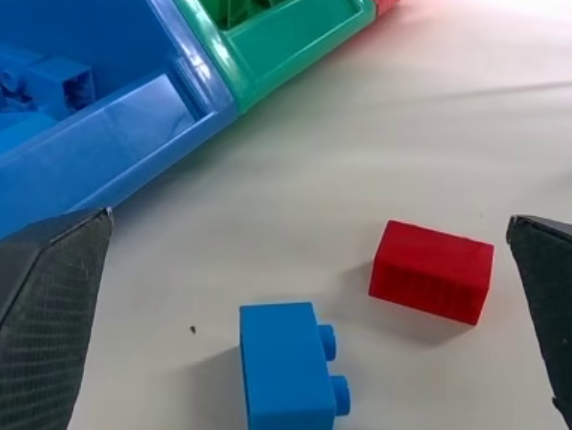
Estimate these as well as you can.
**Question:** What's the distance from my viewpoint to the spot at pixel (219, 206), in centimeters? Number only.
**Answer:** 21

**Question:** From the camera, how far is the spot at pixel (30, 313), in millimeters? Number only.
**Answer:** 69

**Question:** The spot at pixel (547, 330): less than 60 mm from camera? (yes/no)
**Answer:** no

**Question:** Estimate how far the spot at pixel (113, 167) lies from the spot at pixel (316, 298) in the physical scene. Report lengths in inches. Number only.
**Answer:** 3

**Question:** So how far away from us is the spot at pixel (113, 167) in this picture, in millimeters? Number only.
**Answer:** 168

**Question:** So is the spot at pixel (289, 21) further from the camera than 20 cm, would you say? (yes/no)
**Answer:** yes

